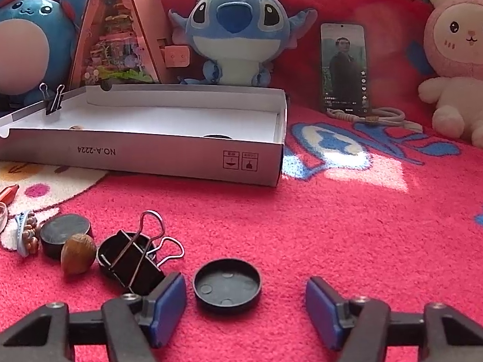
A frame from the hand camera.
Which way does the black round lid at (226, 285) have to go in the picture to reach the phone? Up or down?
Up.
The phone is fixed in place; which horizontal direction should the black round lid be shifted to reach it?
Right.
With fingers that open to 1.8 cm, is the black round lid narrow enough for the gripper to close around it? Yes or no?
No.
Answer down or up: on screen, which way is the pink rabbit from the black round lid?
Up.
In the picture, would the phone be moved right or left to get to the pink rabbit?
Right.
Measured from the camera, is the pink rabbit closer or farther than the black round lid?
Farther.
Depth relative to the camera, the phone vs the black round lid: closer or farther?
Farther.
